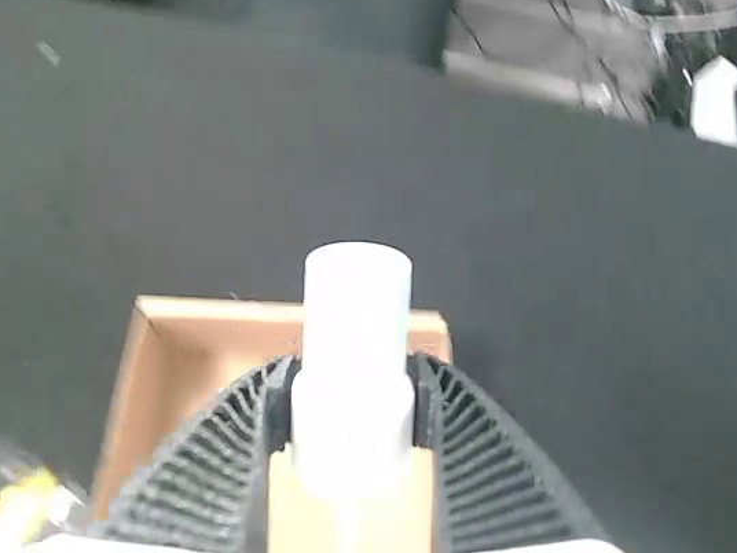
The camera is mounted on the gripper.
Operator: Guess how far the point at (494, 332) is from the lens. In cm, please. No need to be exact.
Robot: The distance between the lens and the point at (494, 332) is 36 centimeters.
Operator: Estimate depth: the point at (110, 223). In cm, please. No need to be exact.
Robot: The point at (110, 223) lies at roughly 39 centimeters from the camera.
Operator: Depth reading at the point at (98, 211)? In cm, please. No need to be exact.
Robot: The point at (98, 211) is at a depth of 40 centimeters.
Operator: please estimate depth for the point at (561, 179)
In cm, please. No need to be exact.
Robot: The camera is separated from the point at (561, 179) by 40 centimeters.
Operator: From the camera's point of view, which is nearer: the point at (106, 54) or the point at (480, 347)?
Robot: The nearer to the camera, of the point at (106, 54) and the point at (480, 347), is the point at (480, 347).
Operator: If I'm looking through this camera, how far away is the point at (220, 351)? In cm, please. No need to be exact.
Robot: The camera's distance to the point at (220, 351) comes out to 34 centimeters.
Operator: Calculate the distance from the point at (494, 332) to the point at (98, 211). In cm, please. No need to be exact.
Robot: The 3D distance between the point at (494, 332) and the point at (98, 211) comes to 25 centimeters.
